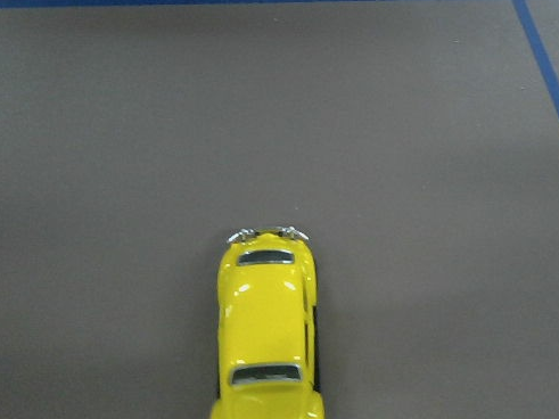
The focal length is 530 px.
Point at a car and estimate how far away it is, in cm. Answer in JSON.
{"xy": [268, 271], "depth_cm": 24.9}
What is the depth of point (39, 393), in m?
0.23
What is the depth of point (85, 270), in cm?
26.6
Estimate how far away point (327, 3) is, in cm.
38.7
